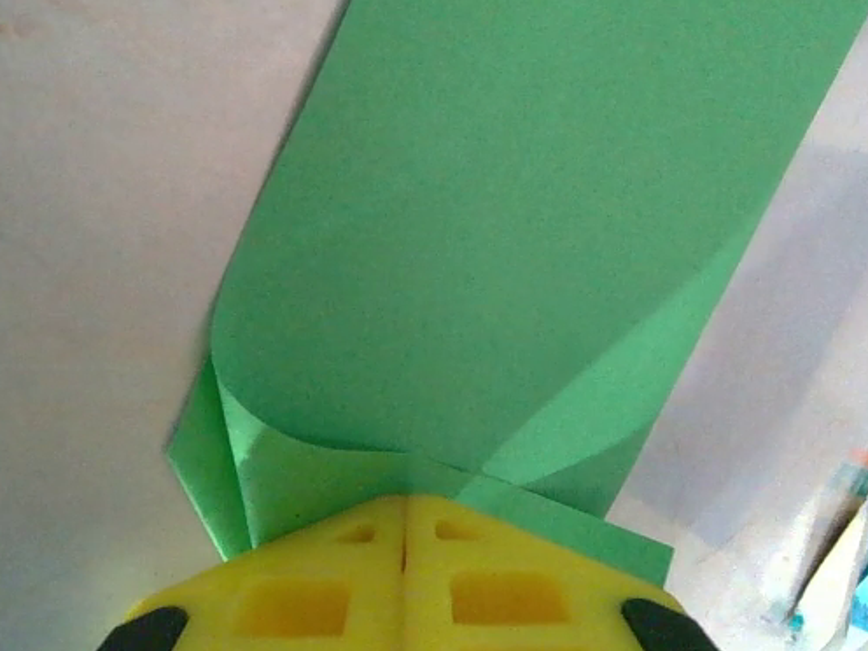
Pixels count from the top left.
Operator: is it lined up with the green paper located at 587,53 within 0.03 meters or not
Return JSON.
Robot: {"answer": false}
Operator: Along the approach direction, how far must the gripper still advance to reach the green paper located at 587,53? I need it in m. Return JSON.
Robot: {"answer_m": 0.017}
